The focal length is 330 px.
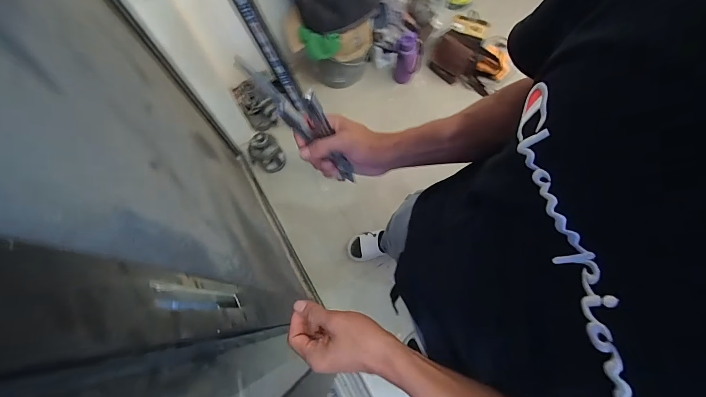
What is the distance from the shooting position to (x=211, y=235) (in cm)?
54.1

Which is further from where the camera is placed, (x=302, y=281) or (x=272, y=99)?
(x=272, y=99)

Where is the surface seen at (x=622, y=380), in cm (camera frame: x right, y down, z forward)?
(15.5, 10.5, 18.8)

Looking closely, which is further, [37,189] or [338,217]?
[338,217]

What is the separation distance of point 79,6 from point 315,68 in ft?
3.78

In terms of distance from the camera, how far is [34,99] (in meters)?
0.27

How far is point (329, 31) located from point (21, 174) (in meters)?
1.24

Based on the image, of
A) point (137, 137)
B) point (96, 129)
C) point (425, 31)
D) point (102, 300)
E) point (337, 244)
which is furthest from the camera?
point (425, 31)

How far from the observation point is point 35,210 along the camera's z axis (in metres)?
0.22

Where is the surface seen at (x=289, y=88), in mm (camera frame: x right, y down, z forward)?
(-202, -348, 1032)

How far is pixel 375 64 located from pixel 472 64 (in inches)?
18.04

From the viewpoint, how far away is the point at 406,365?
343 mm

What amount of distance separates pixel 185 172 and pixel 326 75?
3.735 feet

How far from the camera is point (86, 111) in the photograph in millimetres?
337

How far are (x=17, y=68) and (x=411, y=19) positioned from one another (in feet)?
5.46

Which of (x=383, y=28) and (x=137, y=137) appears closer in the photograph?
(x=137, y=137)

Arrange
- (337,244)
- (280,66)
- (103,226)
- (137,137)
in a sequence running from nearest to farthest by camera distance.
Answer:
1. (103,226)
2. (137,137)
3. (280,66)
4. (337,244)

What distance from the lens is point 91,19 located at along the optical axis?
0.49 metres

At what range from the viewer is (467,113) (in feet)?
1.37

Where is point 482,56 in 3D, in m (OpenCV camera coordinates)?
(0.601, -0.659, 1.515)

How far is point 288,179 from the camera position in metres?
1.50

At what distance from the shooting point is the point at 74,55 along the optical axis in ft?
1.22

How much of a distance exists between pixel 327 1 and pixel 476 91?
34.10 inches
